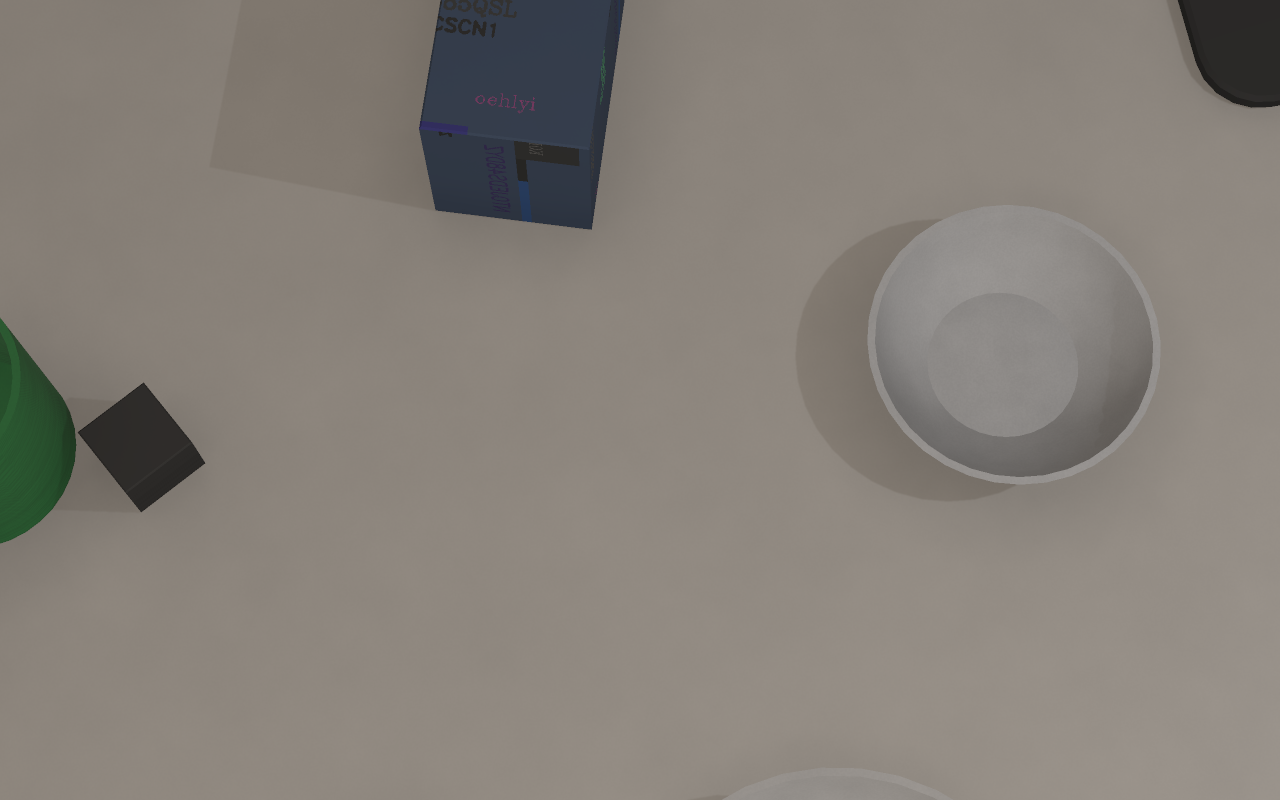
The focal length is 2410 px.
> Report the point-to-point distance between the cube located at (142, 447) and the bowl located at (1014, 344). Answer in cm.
34.9
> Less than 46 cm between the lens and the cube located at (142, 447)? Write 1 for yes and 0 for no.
0
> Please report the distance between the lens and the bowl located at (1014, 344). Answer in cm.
97.5
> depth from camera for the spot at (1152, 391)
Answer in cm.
93.9
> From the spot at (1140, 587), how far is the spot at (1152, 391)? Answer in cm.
7.8
